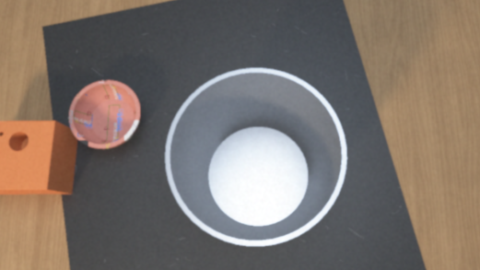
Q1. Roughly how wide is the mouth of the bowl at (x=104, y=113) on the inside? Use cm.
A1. Roughly 8cm

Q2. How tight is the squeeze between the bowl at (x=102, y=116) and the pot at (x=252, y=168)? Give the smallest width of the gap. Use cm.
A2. Roughly 8cm

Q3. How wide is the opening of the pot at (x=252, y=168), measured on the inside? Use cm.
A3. Roughly 15cm

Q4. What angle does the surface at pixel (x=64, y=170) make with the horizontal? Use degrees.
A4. Roughly 90 degrees

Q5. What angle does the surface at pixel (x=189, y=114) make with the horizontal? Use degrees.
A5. Roughly 90 degrees

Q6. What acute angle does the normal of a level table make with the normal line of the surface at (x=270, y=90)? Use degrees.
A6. Roughly 88 degrees

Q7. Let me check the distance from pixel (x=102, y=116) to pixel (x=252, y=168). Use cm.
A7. Roughly 20cm

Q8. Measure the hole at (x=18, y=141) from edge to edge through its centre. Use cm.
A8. Roughly 2cm

